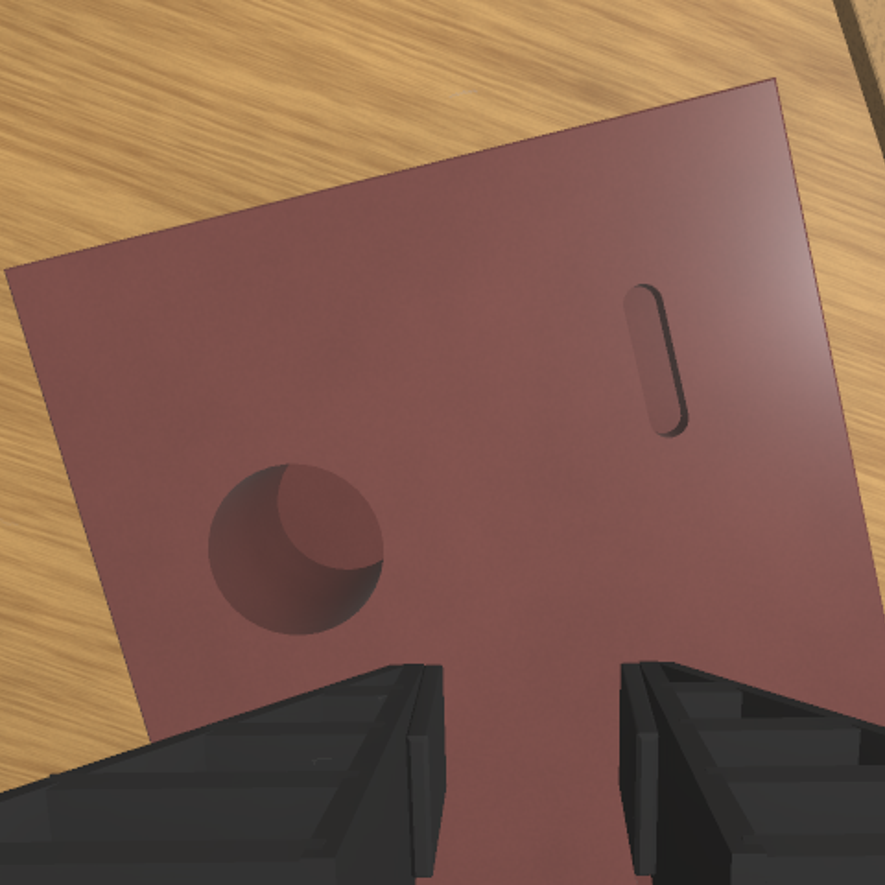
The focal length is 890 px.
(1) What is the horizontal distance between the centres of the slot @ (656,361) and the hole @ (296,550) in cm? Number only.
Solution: 7.0
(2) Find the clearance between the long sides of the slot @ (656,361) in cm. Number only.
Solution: 0.7
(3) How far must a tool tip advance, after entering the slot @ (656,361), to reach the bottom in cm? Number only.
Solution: 0.7
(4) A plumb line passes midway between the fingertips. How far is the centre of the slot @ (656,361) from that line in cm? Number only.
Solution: 4.9
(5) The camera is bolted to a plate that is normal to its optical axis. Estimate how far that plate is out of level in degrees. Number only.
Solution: 8
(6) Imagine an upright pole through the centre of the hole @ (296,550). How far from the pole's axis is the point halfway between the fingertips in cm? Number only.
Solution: 4.1
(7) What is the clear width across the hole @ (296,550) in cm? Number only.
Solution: 3.0
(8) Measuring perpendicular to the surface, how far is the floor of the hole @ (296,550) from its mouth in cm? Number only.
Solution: 4.5
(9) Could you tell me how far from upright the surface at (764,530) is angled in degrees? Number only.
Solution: 90
